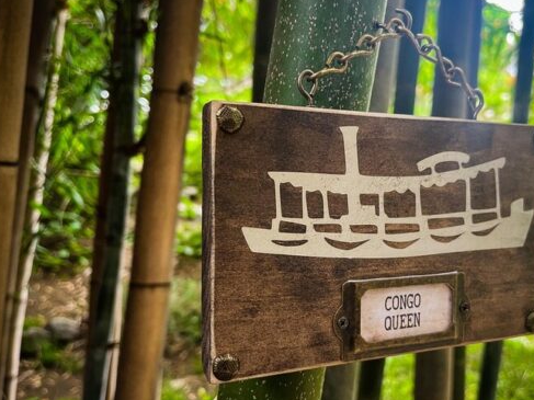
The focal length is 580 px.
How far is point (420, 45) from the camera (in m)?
0.318
